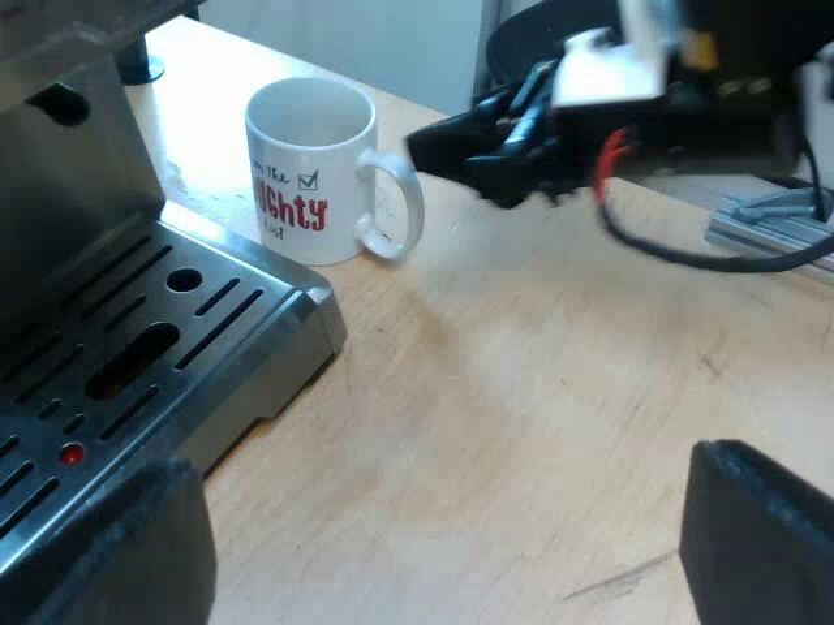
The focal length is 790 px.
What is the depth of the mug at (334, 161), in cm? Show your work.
Real size ≈ 11.6 cm
Opposite edges: (325, 78), (346, 259)
Apparent size = √((346 - 325)² + (259 - 78)²) = 182 px
Distance from the camera = focal length × real size / apparent size = 790 × 11.6 / 182 = 50.4 cm
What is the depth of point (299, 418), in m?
0.44
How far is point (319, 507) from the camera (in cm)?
40.4
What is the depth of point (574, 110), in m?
0.37
